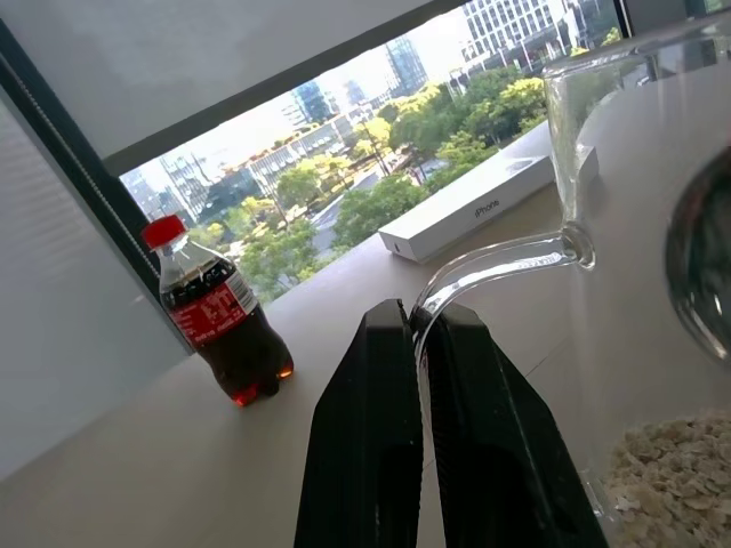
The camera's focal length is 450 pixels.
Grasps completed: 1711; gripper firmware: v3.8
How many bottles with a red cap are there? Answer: One
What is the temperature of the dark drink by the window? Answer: Can't tell from the photo
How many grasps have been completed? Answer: 1711 grasps
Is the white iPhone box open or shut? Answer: Shut
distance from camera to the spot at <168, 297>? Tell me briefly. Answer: Close to 32.2 cm.
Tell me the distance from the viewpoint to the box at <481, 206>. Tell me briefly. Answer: About 43.5 cm from the camera.
